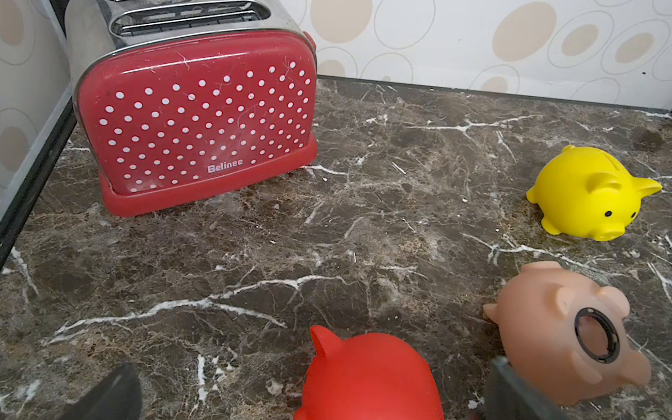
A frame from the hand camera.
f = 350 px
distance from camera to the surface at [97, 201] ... 41.0 centimeters
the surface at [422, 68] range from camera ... 67.7 centimeters
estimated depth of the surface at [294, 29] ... 35.4 centimeters
